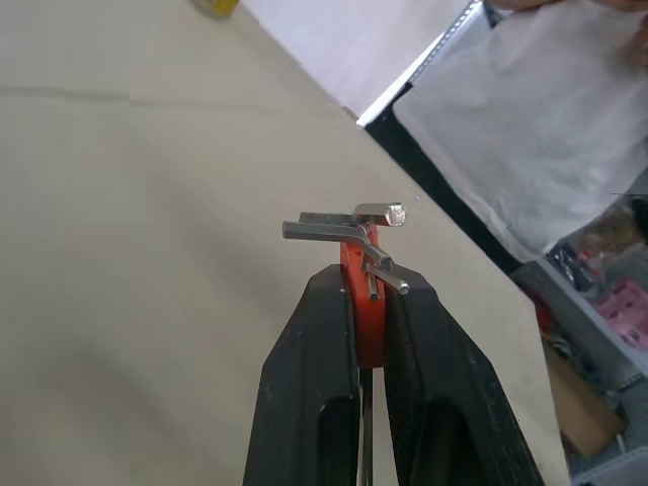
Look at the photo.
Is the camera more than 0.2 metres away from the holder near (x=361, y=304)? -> No.
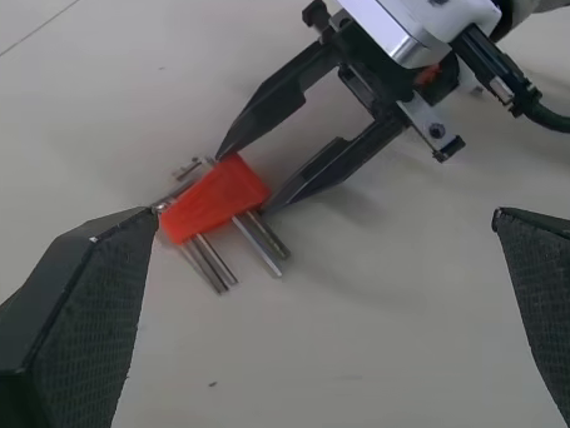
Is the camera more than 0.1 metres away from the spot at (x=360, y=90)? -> Yes.
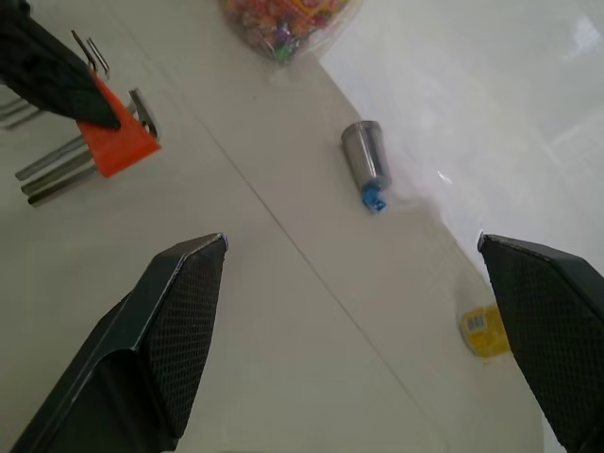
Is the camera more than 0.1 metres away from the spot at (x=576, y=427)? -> No.
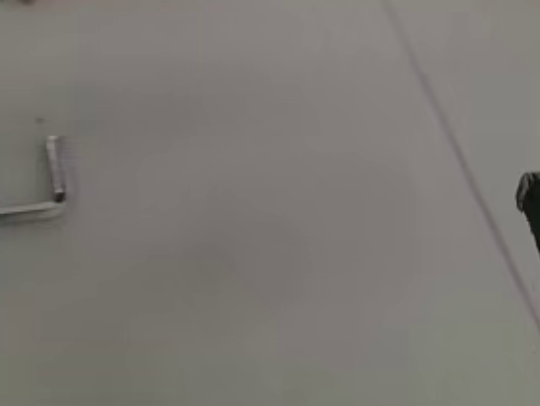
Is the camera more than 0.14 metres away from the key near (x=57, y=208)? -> Yes.
